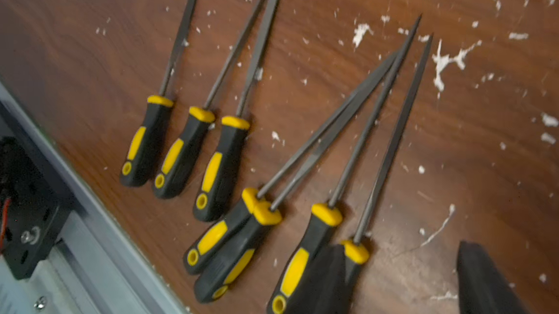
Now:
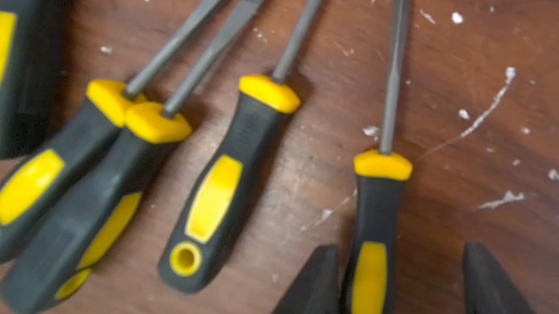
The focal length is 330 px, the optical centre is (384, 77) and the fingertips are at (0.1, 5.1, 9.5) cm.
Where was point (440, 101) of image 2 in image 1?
[410, 222]
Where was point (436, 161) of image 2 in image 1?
[405, 262]
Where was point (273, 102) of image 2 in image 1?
[326, 220]
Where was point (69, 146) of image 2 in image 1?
[230, 220]
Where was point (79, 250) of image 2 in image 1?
[225, 274]
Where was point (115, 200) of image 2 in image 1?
[243, 251]
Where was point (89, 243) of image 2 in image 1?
[229, 271]
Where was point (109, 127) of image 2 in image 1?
[247, 213]
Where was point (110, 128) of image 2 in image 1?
[247, 213]
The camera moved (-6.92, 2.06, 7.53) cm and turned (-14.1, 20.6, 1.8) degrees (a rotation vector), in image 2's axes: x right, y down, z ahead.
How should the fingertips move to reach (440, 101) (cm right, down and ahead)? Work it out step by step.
Same point in image 1: (410, 222)
Lens distortion: small
Corrected for the turn = (410, 222) rotated by (14.1, -20.6, -1.8) degrees = (294, 136)
Shift in x = 294 − 440 = -146 px
Pixels from centre = 294 − 384 = -90 px
Depth = (focal length × move right − pixels from centre × move ahead) ÷ shift = (330 × (-6.92) − (-90) × 7.53) ÷ (-146) = (-2283.6 − (-677.7)) ÷ (-146) = -1605.9 ÷ (-146) = 11.0 cm
Right of the camera = (x − centre x) × depth ÷ focal length = (440 − 384) × 11.0 ÷ 330 = 1.9 cm
Down from the camera = (y − centre y) × depth ÷ focal length = (101 − 77) × 11.0 ÷ 330 = 0.8 cm
From the fingertips = (right, down, depth) − fingertips = (1.9, 0.8, 11.0) − (0.1, 5.1, 9.5) = (1.8, -4.3, 1.5) cm
Between the fingers? no
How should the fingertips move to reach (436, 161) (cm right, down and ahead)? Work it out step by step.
Same point in image 1: (405, 262)
Lens distortion: small
Corrected for the turn = (405, 262) rotated by (14.1, -20.6, -1.8) degrees = (291, 172)
Shift in x = 291 − 436 = -145 px
Pixels from centre = 291 − 384 = -93 px
Depth = (focal length × move right − pixels from centre × move ahead) ÷ shift = (330 × (-6.92) − (-93) × 7.53) ÷ (-145) = (-2283.6 − (-700.29)) ÷ (-145) = -1583.31 ÷ (-145) = 10.9 cm
Right of the camera ≈ 1.7 cm
Down from the camera ≈ 2.6 cm
From the fingertips = (right, down, depth) − fingertips = (1.7, 2.6, 10.9) − (0.1, 5.1, 9.5) = (1.6, -2.5, 1.4) cm
Between the fingers? no
